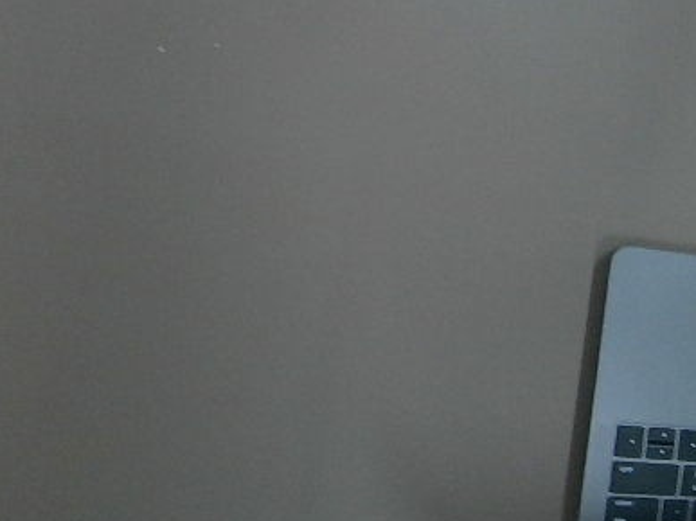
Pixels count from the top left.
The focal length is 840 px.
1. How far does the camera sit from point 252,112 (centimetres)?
Roughly 38.4 centimetres.
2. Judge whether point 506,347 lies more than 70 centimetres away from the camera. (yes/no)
No
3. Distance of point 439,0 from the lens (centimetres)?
It's about 40.6 centimetres away.
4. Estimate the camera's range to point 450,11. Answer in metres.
Somewhere near 0.407 metres.
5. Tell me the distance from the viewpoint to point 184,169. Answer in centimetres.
Point 184,169 sits about 37.8 centimetres away.
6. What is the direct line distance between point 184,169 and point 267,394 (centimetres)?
That's roughly 11.0 centimetres.
